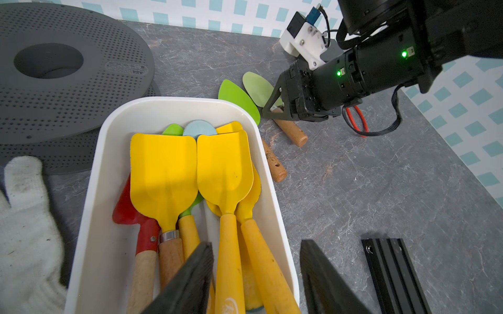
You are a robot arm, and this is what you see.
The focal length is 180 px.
Stitching this image onto the right end of a panorama, would the grey perforated disc @ [77, 61] sit nearer the stitch line than the far edge?
Yes

Does a rightward nudge carry the red shovel @ [126, 215] toward the centre or away from the centre of the image?
Toward the centre

